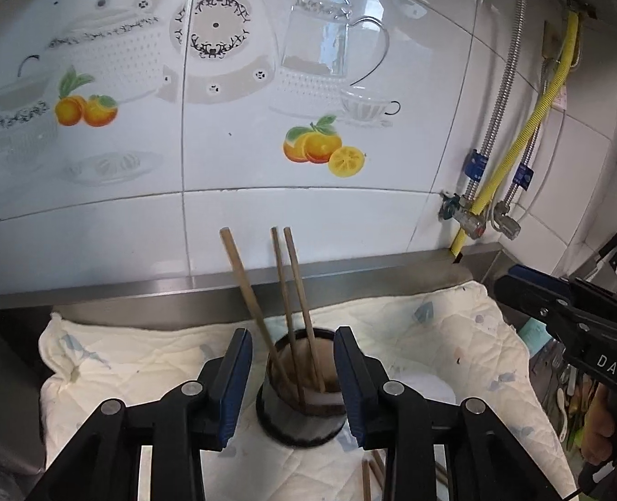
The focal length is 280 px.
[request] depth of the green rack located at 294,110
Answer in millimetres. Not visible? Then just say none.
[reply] none
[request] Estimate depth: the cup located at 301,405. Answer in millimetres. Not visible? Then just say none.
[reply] I'd estimate 221 millimetres.
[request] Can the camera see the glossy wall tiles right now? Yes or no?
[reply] Yes
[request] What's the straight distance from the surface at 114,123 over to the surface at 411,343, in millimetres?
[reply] Around 496 millimetres, point to point.
